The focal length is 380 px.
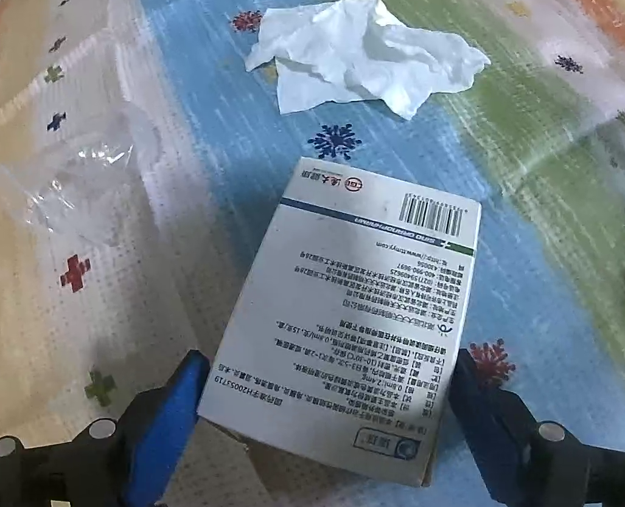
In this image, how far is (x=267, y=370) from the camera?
104 mm

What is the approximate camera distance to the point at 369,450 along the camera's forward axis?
9.1cm

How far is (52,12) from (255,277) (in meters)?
0.397

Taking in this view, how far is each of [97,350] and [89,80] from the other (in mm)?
181

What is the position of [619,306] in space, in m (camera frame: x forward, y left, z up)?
(0.127, -0.139, -0.023)

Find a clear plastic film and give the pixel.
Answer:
(78,183)

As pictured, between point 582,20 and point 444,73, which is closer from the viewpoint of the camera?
point 444,73

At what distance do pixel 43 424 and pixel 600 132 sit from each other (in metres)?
0.334

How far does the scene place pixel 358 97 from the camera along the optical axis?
0.574ft

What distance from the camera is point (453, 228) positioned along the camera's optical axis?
120 millimetres

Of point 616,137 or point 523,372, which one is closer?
point 523,372

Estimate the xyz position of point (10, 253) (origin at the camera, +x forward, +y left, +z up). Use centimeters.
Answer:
(16.1, 17.1, 0.1)

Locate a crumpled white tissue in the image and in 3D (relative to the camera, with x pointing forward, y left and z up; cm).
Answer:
(358, 55), at (17.6, -2.3, 10.4)

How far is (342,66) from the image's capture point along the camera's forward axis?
0.578ft

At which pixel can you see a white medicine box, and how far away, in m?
(352,310), 0.110 m

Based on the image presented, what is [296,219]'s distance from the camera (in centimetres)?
12.6

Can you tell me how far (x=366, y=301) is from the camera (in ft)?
0.364

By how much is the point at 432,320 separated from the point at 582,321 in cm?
8.1

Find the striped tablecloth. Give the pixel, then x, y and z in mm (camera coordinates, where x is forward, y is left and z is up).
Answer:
(17,286), at (153, 157, -16)

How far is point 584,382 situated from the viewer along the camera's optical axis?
0.381 ft
